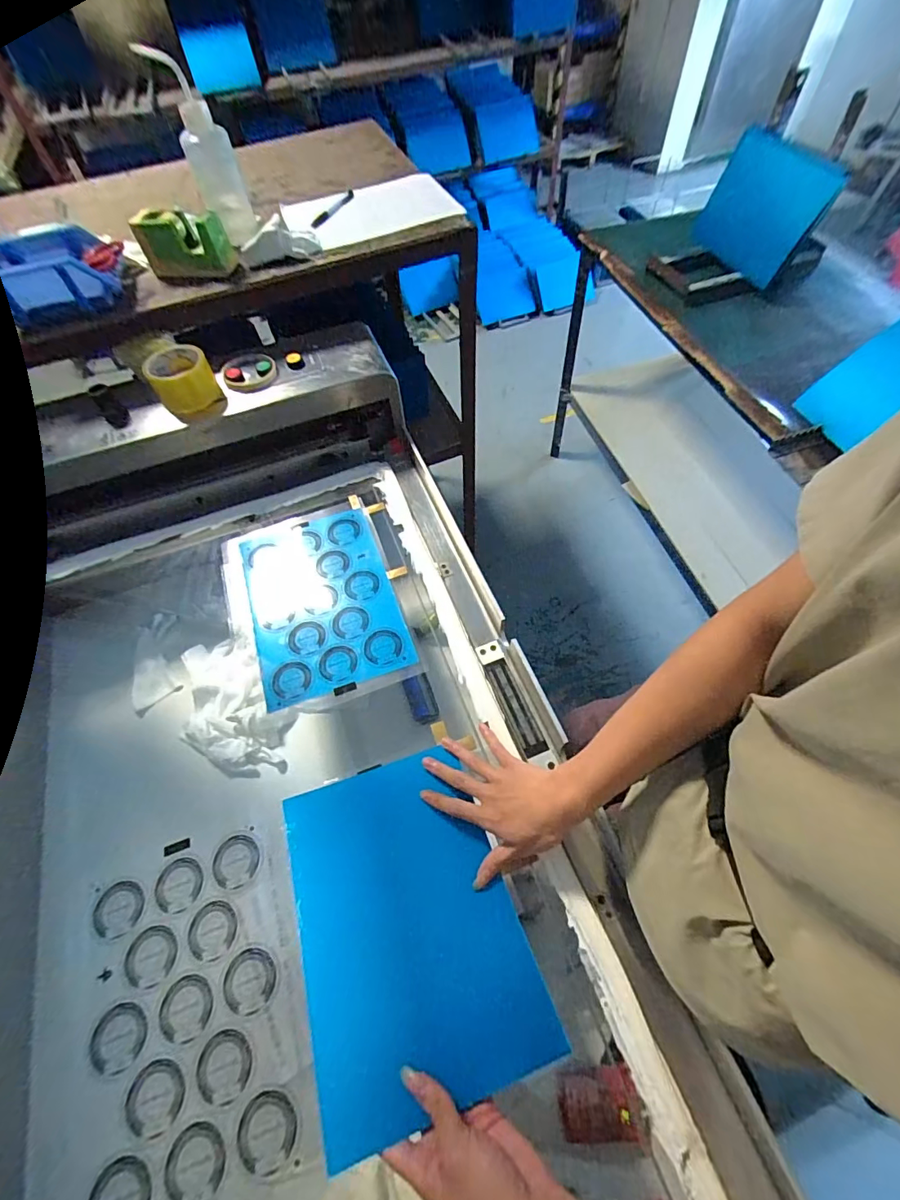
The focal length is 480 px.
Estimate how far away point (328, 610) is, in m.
0.70
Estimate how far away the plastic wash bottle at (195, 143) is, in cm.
69.2
